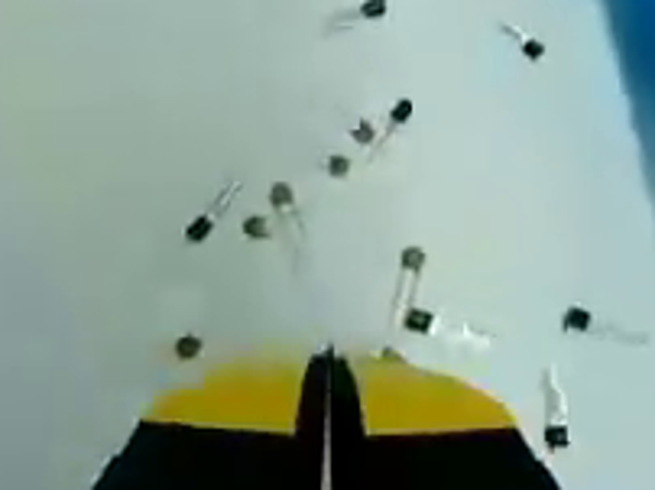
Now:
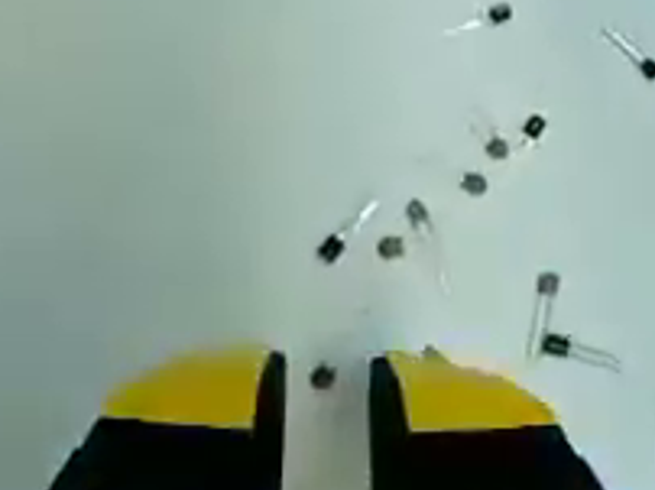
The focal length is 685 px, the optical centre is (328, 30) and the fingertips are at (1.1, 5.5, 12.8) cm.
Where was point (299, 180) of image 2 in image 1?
[176, 172]
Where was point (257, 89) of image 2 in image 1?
[145, 90]
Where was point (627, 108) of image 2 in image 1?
[507, 89]
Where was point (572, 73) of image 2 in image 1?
[446, 58]
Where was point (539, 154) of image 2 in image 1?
[408, 136]
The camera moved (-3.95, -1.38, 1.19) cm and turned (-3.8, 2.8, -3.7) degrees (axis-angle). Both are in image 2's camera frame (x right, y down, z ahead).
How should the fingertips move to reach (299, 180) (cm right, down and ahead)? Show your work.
Match in image 1: (176, 172)
Lens distortion: small
With the camera's turn undone = (176, 172) rotated by (3.8, -2.8, 3.7) degrees = (135, 116)
Parallax in x = 135 - 299 = -164 px
Pixels from centre = 135 - 328 = -193 px
Depth = (focal length * move right - pixels from centre * move ahead) / parallax = (685 * (-3.95) - (-193) * 1.19) / (-164) = (-2705.75 - (-229.67)) / (-164) = -2476.08 / (-164) = 15.1 cm
Right of the camera = (x - centre x) * depth / focal length = (299 - 328) * 15.1 / 685 = -0.6 cm
Down from the camera = (y - centre y) * depth / focal length = (180 - 30) * 15.1 / 685 = 3.3 cm
From the fingertips = (right, down, depth) - fingertips = (-0.6, 3.3, 15.1) - (1.1, 5.5, 12.8) = (-1.7, -2.2, 2.3) cm
If I closed now, would that point be between the fingertips? no
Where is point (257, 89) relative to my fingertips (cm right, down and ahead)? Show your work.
Match in image 1: (145, 90)
Lens distortion: small
With the camera's turn undone = (145, 90) rotated by (3.8, -2.8, 3.7) degrees = (107, 32)
Parallax in x = 107 - 257 = -150 px
Pixels from centre = 107 - 328 = -221 px
Depth = (focal length * move right - pixels from centre * move ahead) / parallax = (685 * (-3.95) - (-221) * 1.19) / (-150) = (-2705.75 - (-262.99)) / (-150) = -2442.76 / (-150) = 16.3 cm
Right of the camera = (x - centre x) * depth / focal length = (257 - 328) * 16.3 / 685 = -1.7 cm
Down from the camera = (y - centre y) * depth / focal length = (89 - 30) * 16.3 / 685 = 1.4 cm
From the fingertips = (right, down, depth) - fingertips = (-1.7, 1.4, 16.3) - (1.1, 5.5, 12.8) = (-2.8, -4.1, 3.5) cm
If I closed now, would that point be between the fingertips? no
